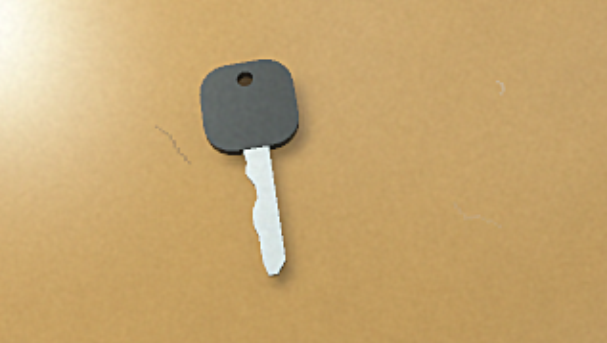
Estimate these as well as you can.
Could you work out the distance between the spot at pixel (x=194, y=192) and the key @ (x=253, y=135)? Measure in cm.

My estimate is 1.9 cm.

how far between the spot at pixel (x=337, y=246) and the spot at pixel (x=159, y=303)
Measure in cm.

Around 4.2 cm.

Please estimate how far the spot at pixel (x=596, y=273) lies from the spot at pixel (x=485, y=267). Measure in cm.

Approximately 2.3 cm.

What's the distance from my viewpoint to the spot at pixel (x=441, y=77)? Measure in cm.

Around 20.1 cm.

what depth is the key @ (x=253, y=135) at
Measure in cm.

Close to 19.3 cm.

